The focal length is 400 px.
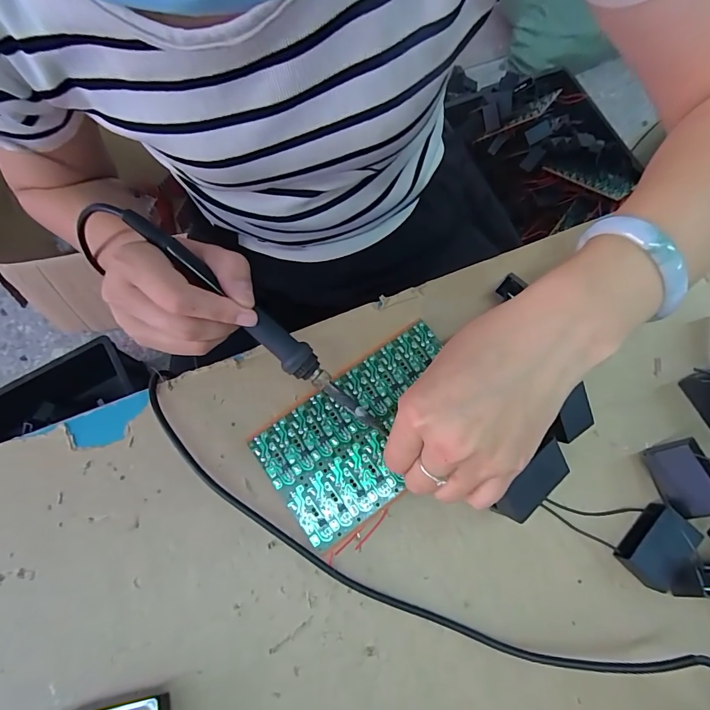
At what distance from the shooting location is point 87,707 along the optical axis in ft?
0.779

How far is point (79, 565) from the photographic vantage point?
0.871ft

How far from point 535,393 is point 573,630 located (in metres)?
0.182

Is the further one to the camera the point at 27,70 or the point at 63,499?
the point at 63,499

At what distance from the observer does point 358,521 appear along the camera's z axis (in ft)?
0.870

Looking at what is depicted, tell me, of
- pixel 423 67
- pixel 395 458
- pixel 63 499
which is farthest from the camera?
pixel 63 499

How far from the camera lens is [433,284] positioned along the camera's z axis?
0.326m

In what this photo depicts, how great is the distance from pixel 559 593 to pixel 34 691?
0.342m

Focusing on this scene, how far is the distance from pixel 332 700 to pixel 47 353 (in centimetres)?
119.9

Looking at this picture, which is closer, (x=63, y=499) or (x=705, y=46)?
(x=705, y=46)

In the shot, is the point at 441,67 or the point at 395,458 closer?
the point at 395,458

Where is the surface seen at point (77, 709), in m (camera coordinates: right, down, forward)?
(-0.169, 0.217, 0.238)

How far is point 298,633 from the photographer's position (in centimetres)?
25.4

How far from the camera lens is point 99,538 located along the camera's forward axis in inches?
10.59

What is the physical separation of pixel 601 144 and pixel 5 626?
40.33 inches

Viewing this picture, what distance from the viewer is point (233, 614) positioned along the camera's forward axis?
0.256 meters

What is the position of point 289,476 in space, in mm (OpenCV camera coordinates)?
(-45, 85, 274)

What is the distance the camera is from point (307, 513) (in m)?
0.267

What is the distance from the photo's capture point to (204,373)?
0.306 m

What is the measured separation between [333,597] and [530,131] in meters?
0.899

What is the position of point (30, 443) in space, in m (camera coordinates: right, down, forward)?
(-0.235, 0.065, 0.288)

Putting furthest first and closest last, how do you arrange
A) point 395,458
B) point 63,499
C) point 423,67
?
1. point 63,499
2. point 423,67
3. point 395,458

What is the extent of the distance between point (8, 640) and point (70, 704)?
0.058m
